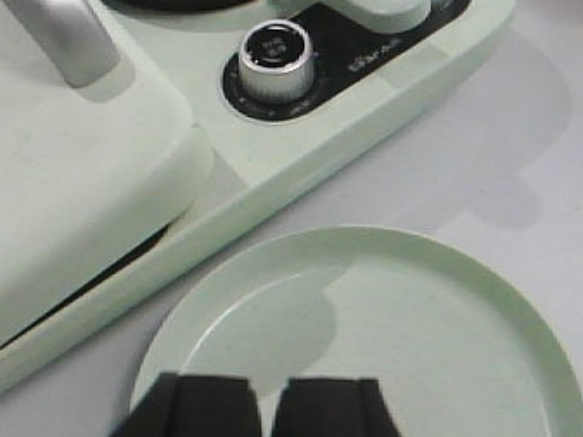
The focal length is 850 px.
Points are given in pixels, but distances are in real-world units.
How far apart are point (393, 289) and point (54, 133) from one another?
0.542 feet

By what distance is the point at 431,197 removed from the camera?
421mm

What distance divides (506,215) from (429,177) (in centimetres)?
4.2

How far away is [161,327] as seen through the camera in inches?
14.45

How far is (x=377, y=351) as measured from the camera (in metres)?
0.373

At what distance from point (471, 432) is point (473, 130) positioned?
0.163 meters

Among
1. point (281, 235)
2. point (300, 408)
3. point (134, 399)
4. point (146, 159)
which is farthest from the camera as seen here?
point (281, 235)

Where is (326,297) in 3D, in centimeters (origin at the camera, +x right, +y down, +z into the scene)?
(1.6, 3.6, 38.7)

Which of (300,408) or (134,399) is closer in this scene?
(300,408)

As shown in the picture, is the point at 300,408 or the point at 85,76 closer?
the point at 300,408

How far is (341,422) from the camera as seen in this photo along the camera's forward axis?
0.332 feet

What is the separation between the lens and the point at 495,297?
37.2 centimetres

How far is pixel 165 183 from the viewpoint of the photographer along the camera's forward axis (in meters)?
0.319

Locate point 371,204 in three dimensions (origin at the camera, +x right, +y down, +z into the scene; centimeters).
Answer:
(3.9, -0.7, 42.1)

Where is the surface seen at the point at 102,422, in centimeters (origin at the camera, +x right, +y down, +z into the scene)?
(-8.3, 8.9, 36.8)

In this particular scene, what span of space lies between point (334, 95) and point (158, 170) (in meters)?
0.102

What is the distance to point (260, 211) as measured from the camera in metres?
0.378

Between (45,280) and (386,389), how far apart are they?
0.151 metres

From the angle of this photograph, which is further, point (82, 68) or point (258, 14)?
point (258, 14)

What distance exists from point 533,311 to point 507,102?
5.31 inches

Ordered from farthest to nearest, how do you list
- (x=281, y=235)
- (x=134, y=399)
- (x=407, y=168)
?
(x=407, y=168) > (x=281, y=235) > (x=134, y=399)

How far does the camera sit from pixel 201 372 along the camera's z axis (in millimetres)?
382

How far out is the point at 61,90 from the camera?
12.86 inches
